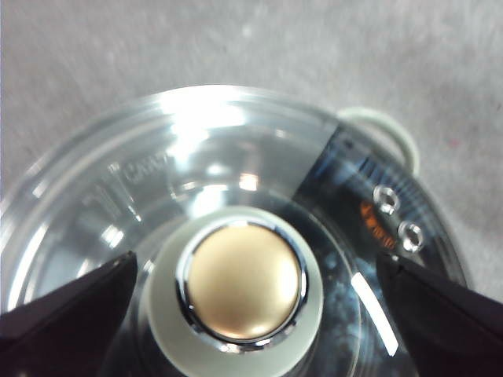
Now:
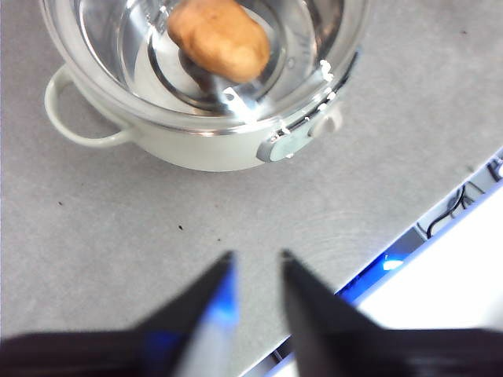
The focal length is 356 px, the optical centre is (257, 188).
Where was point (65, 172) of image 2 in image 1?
out of view
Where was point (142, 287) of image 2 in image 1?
out of view
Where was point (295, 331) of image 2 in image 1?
on the gripper
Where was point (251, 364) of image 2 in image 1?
out of view
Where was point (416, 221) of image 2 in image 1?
out of view
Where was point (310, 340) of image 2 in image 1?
on the gripper
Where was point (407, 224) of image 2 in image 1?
out of view
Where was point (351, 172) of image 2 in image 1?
out of view
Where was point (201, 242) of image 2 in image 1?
out of view
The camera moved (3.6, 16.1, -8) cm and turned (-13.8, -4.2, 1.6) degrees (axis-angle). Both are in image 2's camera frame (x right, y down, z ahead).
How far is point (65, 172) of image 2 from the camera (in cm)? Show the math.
Same point in image 1: out of view, so can't triangulate
Depth by eye ≈ 38.1 cm
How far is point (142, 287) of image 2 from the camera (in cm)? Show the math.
Same point in image 1: out of view, so can't triangulate
Depth by eye ≈ 36.5 cm
